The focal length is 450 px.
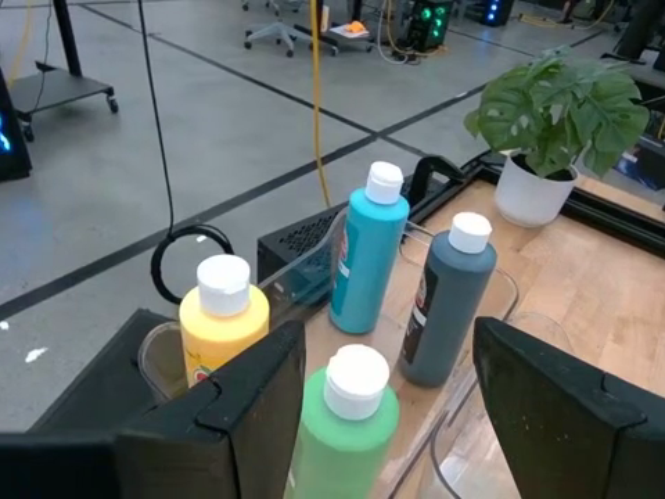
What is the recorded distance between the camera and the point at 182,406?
6.4 cm

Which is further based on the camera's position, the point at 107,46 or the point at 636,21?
the point at 107,46

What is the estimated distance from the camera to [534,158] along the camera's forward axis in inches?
20.84

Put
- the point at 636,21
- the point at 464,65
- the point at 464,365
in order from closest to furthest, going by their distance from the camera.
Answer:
the point at 464,365 → the point at 636,21 → the point at 464,65

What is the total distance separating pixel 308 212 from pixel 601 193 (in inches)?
60.66

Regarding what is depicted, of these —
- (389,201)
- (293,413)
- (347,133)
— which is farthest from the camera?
(347,133)

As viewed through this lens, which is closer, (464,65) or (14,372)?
(14,372)

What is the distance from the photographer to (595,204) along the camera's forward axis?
0.67 meters

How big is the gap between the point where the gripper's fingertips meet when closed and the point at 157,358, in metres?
0.20

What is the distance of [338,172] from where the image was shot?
2502 millimetres

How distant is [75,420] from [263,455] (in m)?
0.78

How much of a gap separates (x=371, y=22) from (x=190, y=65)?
228.2cm

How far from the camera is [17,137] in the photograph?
206.6 centimetres

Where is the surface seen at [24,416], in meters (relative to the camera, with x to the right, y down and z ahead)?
(-0.819, 0.444, 1.199)

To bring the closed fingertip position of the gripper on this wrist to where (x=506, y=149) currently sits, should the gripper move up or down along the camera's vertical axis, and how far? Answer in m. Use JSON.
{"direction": "up", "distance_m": 0.142}

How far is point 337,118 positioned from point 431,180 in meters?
2.48

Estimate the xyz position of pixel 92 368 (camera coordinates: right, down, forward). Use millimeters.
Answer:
(-414, 205, 778)

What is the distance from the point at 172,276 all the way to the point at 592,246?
55.88 inches

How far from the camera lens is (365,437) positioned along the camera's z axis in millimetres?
200

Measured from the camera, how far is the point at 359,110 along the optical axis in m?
3.26

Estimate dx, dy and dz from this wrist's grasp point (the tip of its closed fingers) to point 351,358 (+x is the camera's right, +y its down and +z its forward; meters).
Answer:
(-0.005, 0.028, 0.090)

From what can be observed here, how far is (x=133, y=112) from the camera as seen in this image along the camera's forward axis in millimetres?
2761

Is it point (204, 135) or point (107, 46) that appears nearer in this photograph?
point (204, 135)

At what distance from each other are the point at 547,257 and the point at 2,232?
198.9 centimetres

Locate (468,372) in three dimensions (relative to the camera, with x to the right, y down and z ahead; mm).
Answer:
(126, 113, 408)

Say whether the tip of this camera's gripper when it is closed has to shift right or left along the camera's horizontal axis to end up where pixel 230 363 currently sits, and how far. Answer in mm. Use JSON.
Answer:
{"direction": "left", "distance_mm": 31}

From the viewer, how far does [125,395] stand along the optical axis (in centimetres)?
74.6
